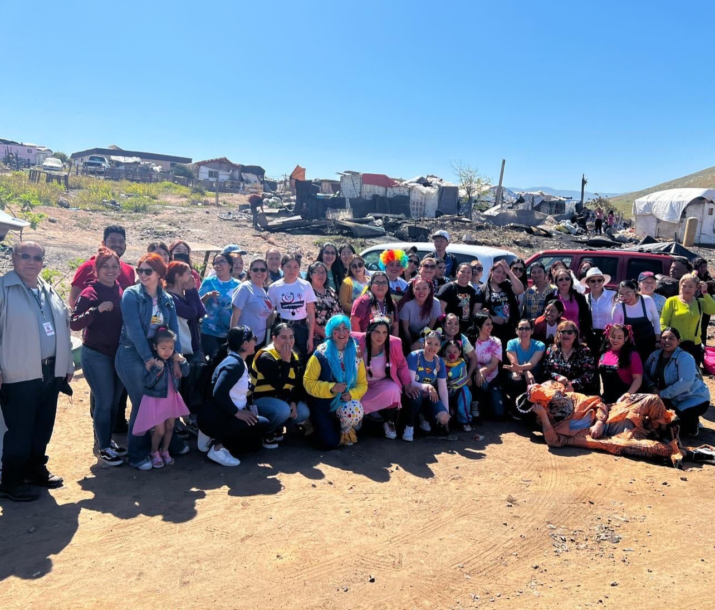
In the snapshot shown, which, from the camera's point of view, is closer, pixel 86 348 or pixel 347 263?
pixel 86 348

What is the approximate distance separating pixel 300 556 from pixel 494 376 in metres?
3.51

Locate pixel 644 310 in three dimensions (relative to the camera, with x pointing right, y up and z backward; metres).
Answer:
(3.39, -0.06, -6.50)

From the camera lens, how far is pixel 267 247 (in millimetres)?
20469

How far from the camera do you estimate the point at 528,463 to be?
522 cm

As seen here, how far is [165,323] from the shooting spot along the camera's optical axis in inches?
189

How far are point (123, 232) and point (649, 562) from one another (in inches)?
209

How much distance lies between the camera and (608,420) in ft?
18.5

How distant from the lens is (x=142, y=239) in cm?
1862

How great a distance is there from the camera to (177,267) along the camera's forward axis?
16.9 ft

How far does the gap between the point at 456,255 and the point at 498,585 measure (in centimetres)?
604

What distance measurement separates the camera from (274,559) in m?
3.57

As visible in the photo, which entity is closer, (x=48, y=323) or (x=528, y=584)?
(x=528, y=584)

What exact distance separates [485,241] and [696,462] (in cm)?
1976

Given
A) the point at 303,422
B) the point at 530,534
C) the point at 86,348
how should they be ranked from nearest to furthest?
the point at 530,534 < the point at 86,348 < the point at 303,422

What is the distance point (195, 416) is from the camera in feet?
19.5

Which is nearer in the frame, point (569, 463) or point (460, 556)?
point (460, 556)

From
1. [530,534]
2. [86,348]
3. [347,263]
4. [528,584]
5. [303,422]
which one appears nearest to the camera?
[528,584]

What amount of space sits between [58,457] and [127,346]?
1311 millimetres

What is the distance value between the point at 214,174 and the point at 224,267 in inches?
2138

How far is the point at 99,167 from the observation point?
4541 centimetres

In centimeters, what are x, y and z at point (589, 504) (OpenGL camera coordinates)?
(186, -160, -440)

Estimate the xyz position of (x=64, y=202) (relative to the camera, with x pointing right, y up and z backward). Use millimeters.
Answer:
(-12667, 4427, -23766)
